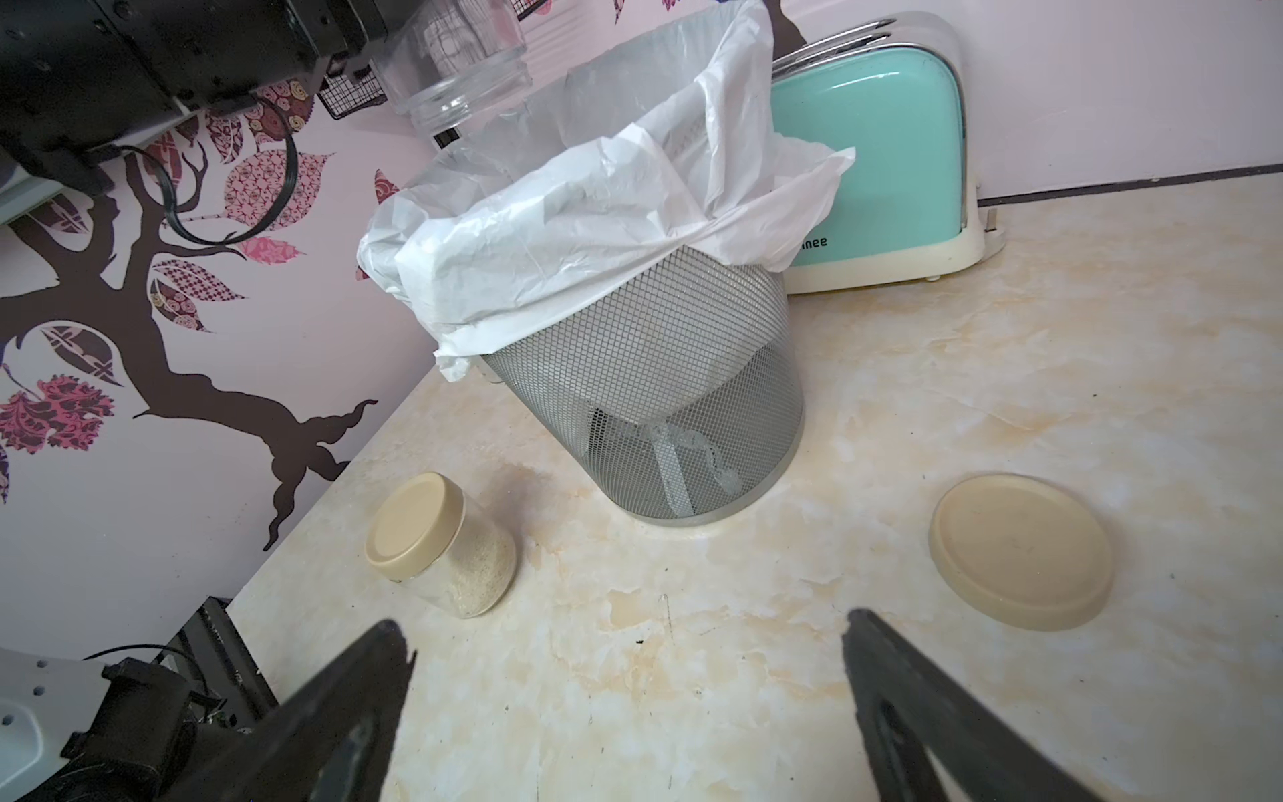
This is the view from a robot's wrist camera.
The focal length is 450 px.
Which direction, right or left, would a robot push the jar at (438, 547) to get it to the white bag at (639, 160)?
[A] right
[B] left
A
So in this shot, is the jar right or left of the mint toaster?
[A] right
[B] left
B
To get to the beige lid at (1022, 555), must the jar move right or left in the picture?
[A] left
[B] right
B
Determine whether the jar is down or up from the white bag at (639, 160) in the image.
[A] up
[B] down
B
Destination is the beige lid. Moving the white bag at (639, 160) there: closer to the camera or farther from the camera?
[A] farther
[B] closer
A
